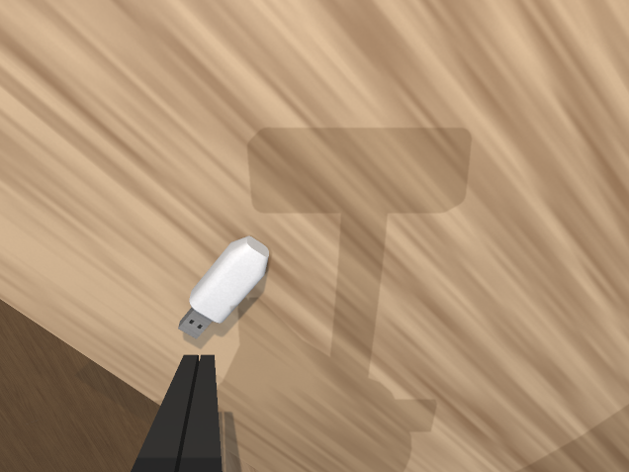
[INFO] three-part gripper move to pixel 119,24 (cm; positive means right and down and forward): -2.5, -7.5, 6.0
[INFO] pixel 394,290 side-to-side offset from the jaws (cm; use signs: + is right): 6.3
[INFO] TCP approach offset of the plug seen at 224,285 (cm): 4.6
